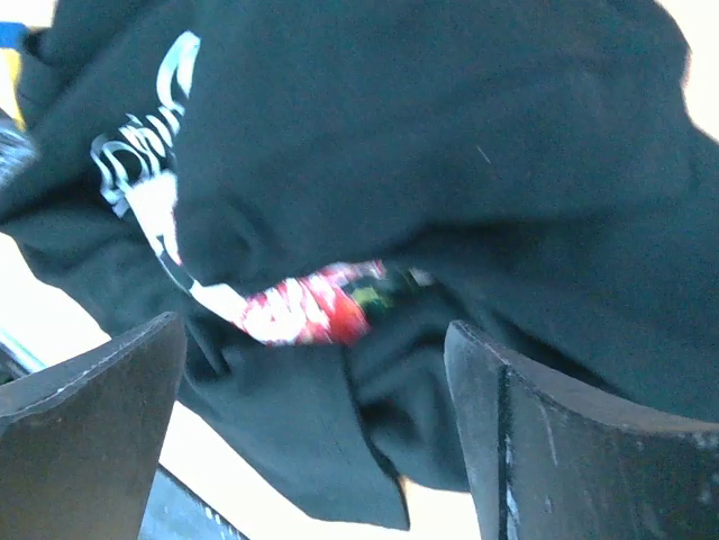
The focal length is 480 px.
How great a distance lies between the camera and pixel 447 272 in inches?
6.73

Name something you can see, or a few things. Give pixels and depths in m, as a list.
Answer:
- shirt [490, 146]: 0.146 m

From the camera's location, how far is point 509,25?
137 millimetres

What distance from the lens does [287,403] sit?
198 millimetres

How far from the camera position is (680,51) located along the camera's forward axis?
155 millimetres

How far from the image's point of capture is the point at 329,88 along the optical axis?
140 millimetres

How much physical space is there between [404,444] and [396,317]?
5.5cm

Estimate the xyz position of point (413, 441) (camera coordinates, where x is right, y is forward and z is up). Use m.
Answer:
(0.022, 0.201, -0.071)

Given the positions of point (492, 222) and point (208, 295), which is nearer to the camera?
point (492, 222)

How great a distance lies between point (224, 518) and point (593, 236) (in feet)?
0.930

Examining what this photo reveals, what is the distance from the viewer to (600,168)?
153 millimetres

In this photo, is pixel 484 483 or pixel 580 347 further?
pixel 580 347

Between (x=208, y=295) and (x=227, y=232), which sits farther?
(x=208, y=295)

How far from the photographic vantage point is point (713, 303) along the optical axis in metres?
0.163

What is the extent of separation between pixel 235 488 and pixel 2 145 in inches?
9.39

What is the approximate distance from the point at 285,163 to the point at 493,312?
0.286 feet

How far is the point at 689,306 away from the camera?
163 mm

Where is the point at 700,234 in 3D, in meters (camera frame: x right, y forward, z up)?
(0.113, 0.166, 0.012)
